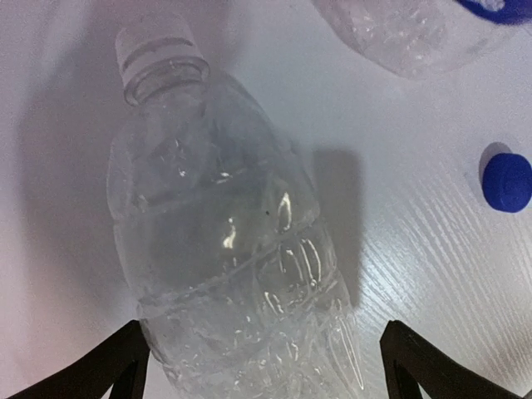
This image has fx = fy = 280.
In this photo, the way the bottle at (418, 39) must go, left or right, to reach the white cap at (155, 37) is left.
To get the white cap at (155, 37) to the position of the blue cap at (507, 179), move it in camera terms 6.8 in right, 2.7 in down and 0.6 in back.
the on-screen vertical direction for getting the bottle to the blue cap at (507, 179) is down
